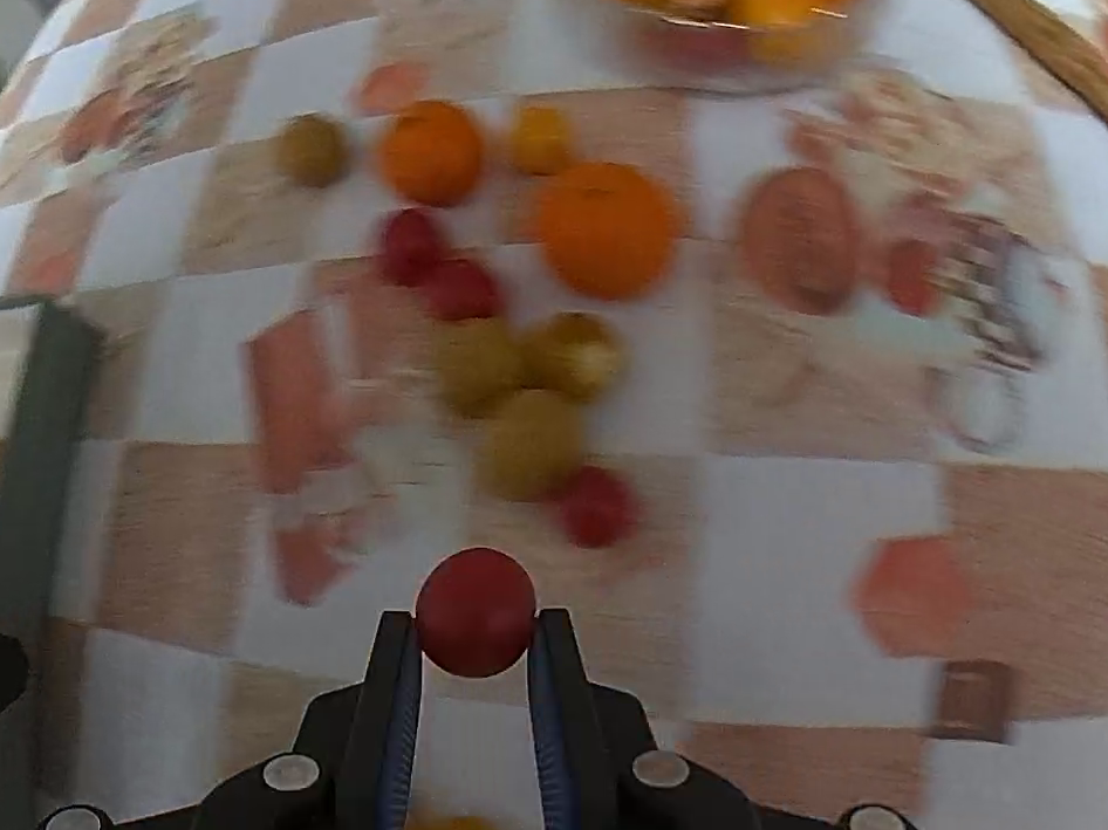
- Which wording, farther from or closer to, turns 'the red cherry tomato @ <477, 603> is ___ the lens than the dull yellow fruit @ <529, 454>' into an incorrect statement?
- farther from
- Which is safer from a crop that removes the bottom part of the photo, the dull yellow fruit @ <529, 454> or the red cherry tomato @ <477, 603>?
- the dull yellow fruit
